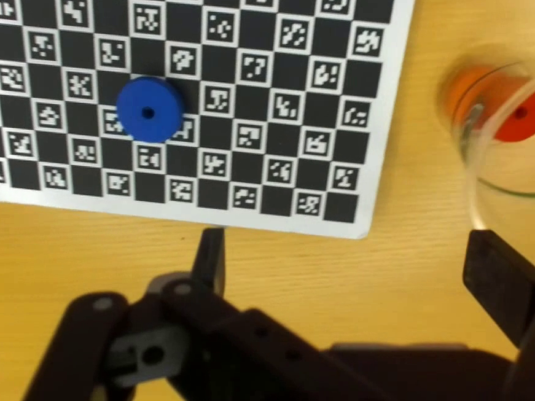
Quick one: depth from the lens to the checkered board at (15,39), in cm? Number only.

25.4

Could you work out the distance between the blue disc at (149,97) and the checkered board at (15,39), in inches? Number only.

3.3

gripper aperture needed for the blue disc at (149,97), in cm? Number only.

3.8

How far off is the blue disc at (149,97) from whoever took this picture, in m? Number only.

0.252

